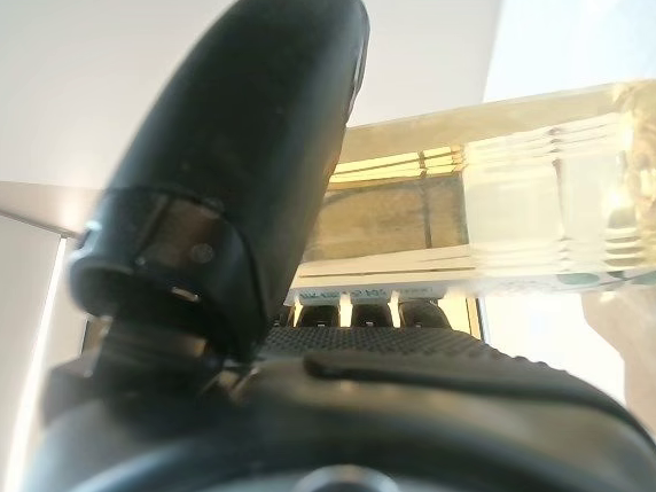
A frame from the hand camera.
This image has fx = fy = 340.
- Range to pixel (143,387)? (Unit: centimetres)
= 5.4
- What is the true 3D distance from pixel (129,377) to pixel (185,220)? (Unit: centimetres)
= 2.7
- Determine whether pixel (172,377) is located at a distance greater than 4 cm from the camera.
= Yes
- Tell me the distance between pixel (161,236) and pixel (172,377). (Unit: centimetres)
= 2.3
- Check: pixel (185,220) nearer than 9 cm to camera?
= Yes
